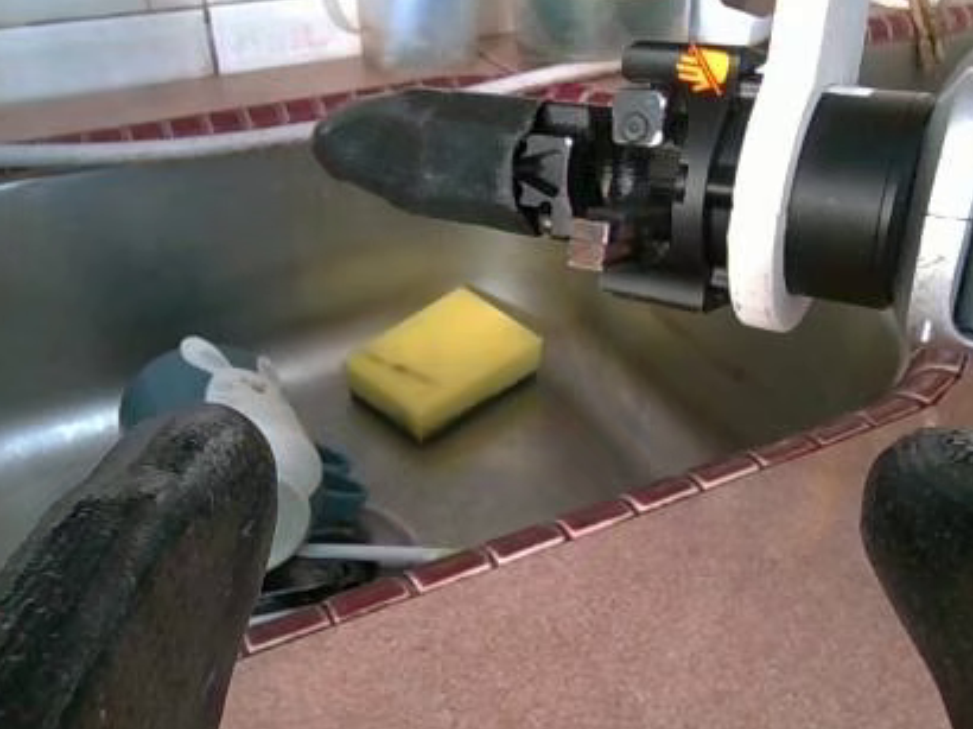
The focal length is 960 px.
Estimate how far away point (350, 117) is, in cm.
23.7
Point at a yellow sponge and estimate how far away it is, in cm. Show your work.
Pixel: (459, 350)
Edge pixels: (372, 405), (512, 319)
Span in the image = sqrt((512 - 372)^2 + (405 - 319)^2) = 164 px
Real span ≈ 9.6 cm
Depth = focal length * real span / span in the image = 960 * 9.6 / 164 = 56.2 cm
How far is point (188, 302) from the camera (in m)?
0.50
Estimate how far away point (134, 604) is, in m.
0.07
